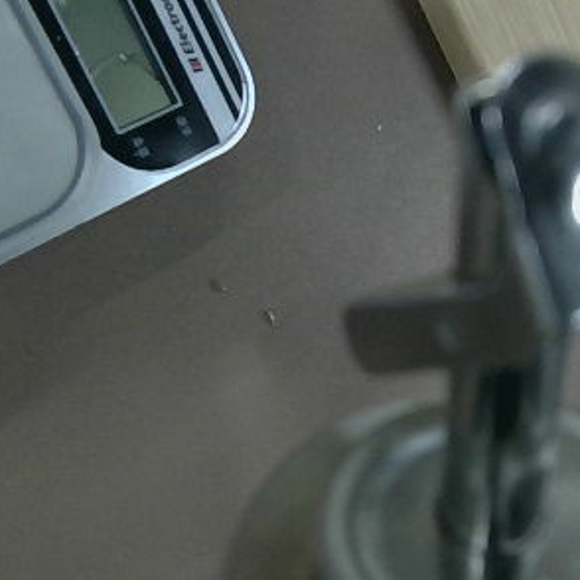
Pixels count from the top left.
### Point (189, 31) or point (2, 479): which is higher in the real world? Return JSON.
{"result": "point (189, 31)"}

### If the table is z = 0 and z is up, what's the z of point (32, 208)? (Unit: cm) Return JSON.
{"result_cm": 3.6}

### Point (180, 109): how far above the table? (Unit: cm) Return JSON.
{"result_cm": 2.0}

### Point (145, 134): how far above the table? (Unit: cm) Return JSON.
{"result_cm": 2.0}

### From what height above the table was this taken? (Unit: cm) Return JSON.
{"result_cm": 28.0}

